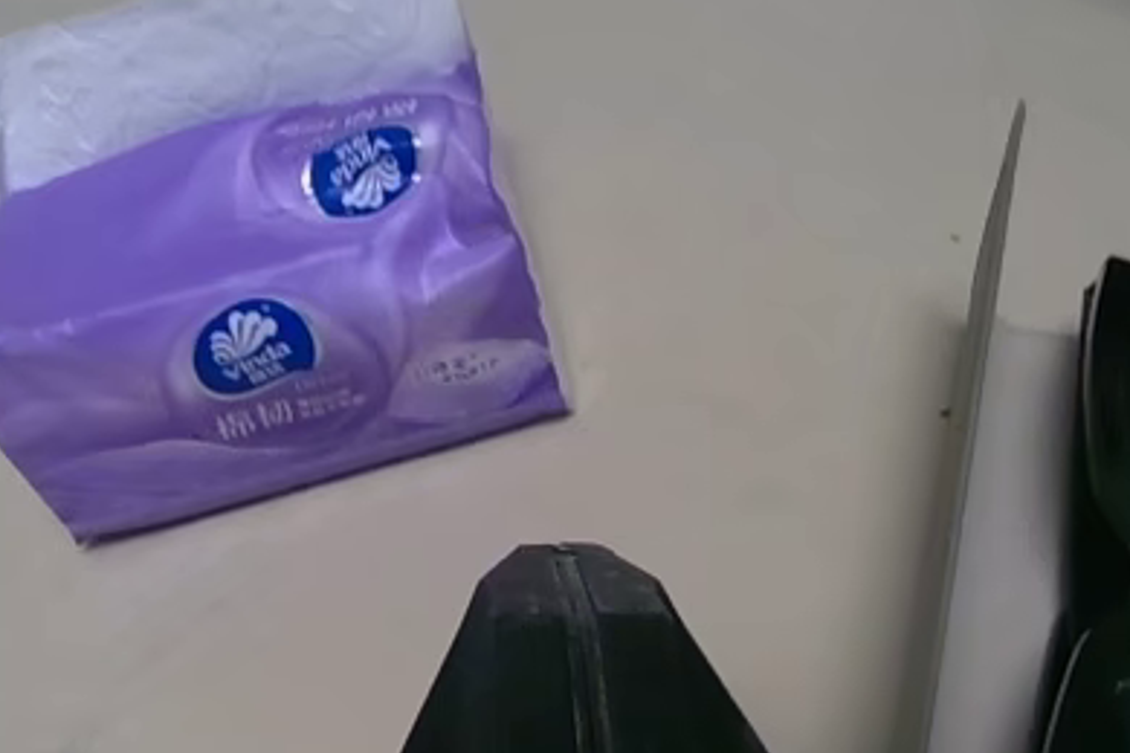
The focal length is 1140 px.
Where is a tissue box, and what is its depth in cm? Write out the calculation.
Position in the image: (259, 302)
Edge pixels: (150, 2), (286, 488)
Apparent size = √((286 − 150)² + (488 − 2)²) = 505 px
Real size ≈ 10.4 cm
Depth = focal length × real size ÷ apparent size = 1140 × 10.4 ÷ 505 = 23.5 cm
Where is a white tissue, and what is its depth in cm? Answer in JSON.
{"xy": [349, 18], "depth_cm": 23.0}
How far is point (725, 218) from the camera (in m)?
0.28
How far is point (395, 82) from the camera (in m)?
0.23
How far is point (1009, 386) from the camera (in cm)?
22.5
